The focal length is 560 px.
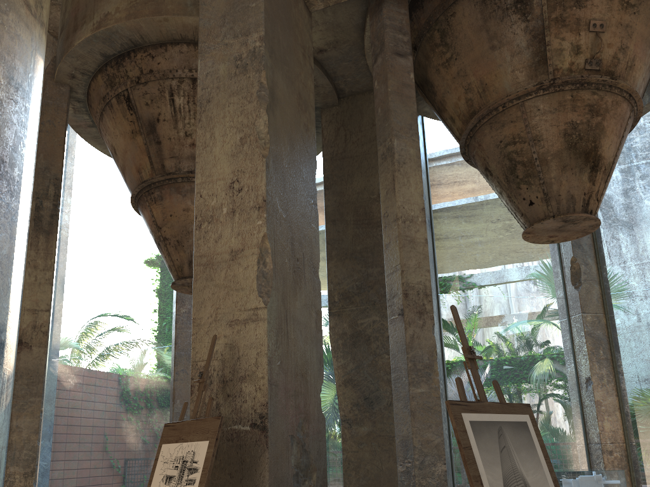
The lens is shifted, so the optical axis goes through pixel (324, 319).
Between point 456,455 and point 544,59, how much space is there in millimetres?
33435

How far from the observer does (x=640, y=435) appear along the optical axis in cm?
4100

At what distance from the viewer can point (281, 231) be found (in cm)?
436

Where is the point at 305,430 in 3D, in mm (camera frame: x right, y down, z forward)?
(-151, 873, 4345)

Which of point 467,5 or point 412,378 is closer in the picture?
point 412,378

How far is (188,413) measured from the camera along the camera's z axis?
9262 mm

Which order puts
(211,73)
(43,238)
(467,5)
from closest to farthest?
1. (211,73)
2. (467,5)
3. (43,238)

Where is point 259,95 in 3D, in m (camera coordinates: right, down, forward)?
(-0.51, -1.77, 4.41)

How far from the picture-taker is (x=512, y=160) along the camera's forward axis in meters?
6.10

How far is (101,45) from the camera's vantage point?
6945 mm

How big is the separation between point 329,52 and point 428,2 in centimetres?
156

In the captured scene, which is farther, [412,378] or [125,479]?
[125,479]

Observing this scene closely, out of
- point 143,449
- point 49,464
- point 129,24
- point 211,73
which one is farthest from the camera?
point 143,449

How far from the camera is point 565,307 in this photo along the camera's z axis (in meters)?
36.7

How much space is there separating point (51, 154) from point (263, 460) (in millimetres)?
5735

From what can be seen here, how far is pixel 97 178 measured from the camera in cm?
2412

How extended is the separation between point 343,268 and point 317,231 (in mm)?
2600

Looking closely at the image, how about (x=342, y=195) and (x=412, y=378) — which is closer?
(x=412, y=378)

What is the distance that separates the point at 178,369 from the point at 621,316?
138 ft

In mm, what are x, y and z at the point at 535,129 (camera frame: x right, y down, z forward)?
(2211, -1990, 5862)

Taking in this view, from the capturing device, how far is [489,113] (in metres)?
6.11

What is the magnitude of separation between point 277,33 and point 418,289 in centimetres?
254

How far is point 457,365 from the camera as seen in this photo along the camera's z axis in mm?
40700
